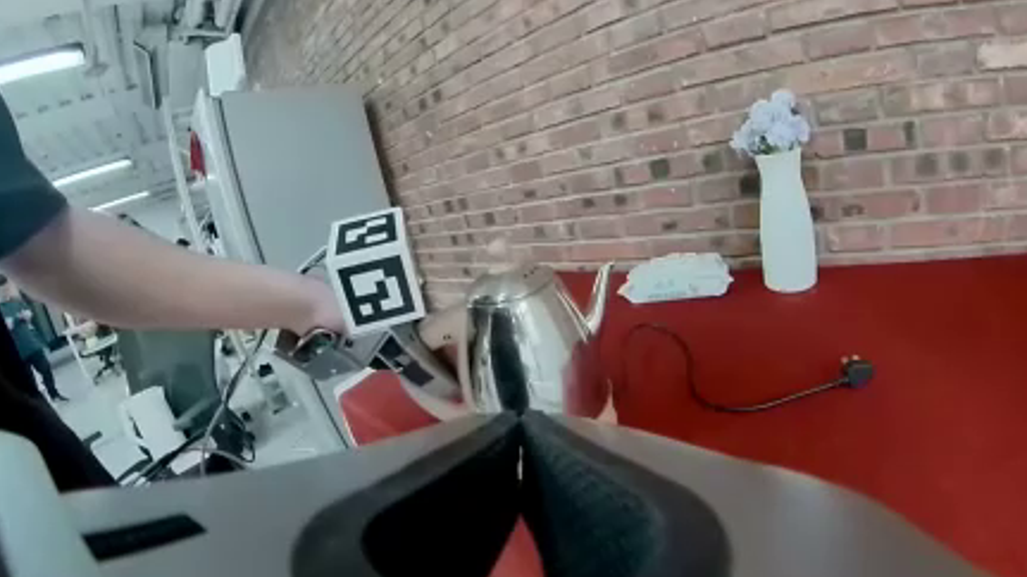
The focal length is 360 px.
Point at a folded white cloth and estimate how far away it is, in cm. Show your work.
Pixel: (680, 277)
Endpoints: (624, 281), (731, 272)
Span in the image = √((731 - 624)² + (281 - 272)²) = 107 px
Physical span ≈ 20.5 cm
Distance = focal length · physical span / span in the image = 360 · 20.5 / 107 = 69.0 cm
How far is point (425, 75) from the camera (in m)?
1.081
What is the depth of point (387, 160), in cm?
136.0
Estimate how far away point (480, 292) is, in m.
0.347
